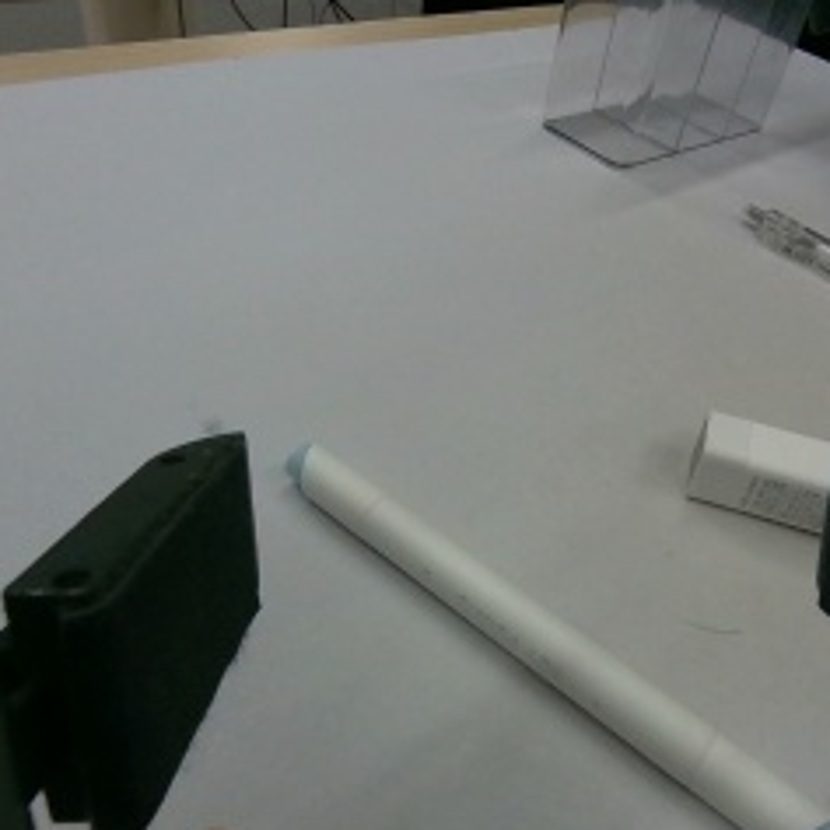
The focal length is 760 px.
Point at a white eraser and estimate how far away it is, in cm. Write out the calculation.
Pixel: (761, 467)
Edge pixels: (751, 514), (775, 430)
Size in pixels = sqrt((775 - 751)^2 + (514 - 430)^2) = 87 px
Actual size ≈ 2.4 cm
Distance = focal length * actual size / size in pixels = 760 * 2.4 / 87 = 21.0 cm
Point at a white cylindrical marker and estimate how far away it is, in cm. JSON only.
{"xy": [632, 709], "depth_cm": 15.6}
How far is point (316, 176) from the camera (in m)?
0.325
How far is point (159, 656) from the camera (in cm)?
6.9
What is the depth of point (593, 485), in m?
0.215
